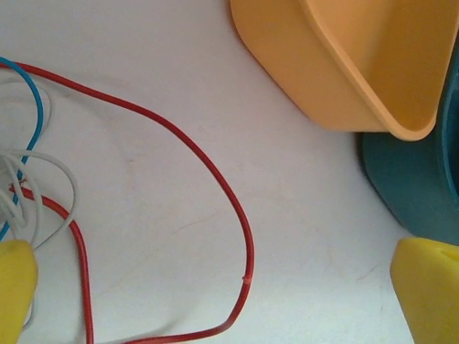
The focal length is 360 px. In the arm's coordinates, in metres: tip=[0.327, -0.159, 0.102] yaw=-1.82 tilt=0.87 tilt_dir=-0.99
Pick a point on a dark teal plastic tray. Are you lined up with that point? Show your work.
Dark teal plastic tray: pixel (437, 183)
Going straight down, the gripper lands at: (94, 226)
Gap right in the image ≈ 0.202 m
Gap up in the image ≈ 0.014 m
Image right, in the arm's axes = (cos(yaw), sin(yaw)) = (cos(-1.82), sin(-1.82)) = (-0.247, -0.969)
Image up, in the arm's axes = (-sin(yaw), cos(yaw)) = (0.969, -0.247)
Move = gap right * image right + gap up * image up = 0.202 * (-0.247, -0.969) + 0.014 * (0.969, -0.247) = (-0.036, -0.199) m
Goal = tip + move = (0.327, -0.159) + (-0.036, -0.199) = (0.291, -0.358) m
Distance to move = sqrt((-0.036)^2 + (-0.199)^2) = 0.202 m
Lined up (within 0.02 m)? 0.202 >= 0.02, so no
